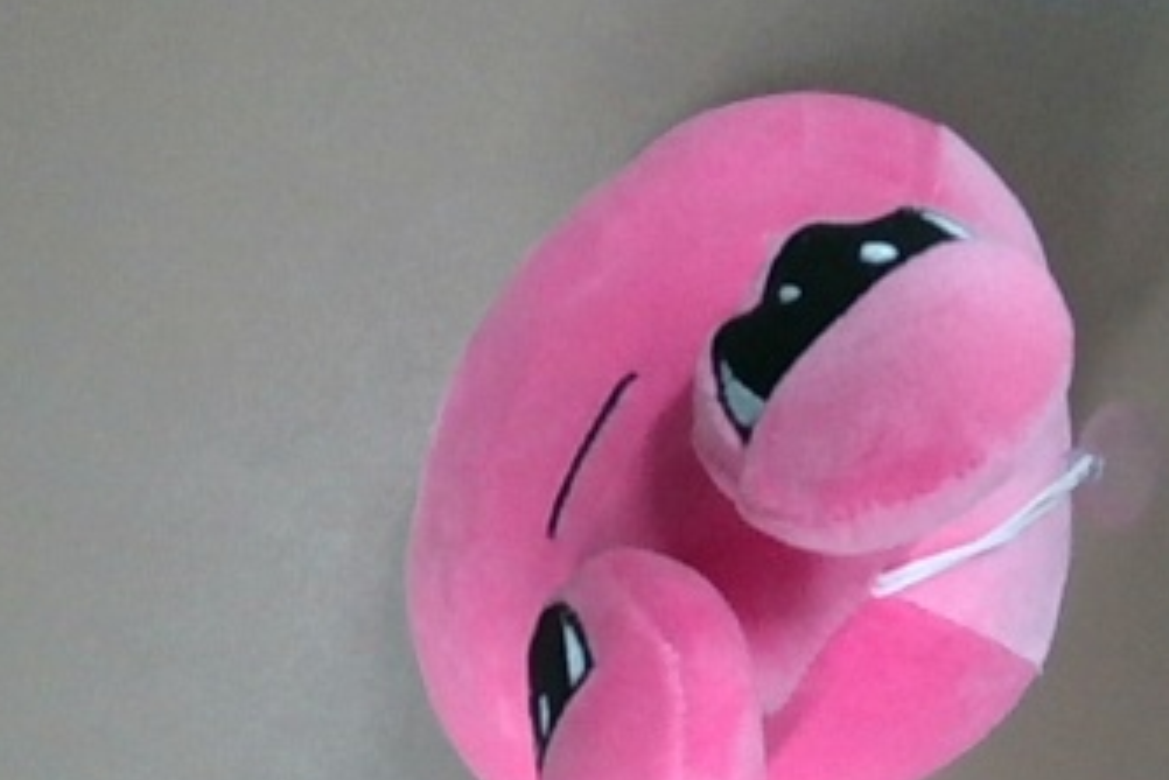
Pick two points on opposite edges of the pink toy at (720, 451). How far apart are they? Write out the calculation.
Actual size ≈ 14.2 cm
Endpoints: (564, 221), (937, 768)
Size in pixels = √((937 - 564)² + (768 - 221)²) = 662 px
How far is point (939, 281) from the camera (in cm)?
19.4
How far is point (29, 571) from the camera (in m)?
0.397
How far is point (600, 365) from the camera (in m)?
0.259
